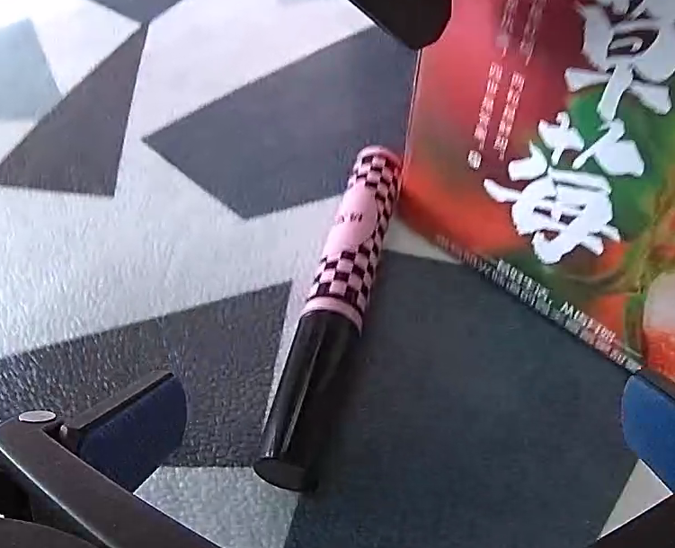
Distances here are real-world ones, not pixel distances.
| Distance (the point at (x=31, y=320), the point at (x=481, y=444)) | 13.1 centimetres |
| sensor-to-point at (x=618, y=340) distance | 17.9 centimetres |
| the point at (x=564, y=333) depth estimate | 19.4 centimetres |
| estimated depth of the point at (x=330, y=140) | 25.3 centimetres |
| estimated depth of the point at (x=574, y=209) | 16.9 centimetres |
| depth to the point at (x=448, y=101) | 18.2 centimetres |
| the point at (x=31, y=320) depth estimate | 18.3 centimetres |
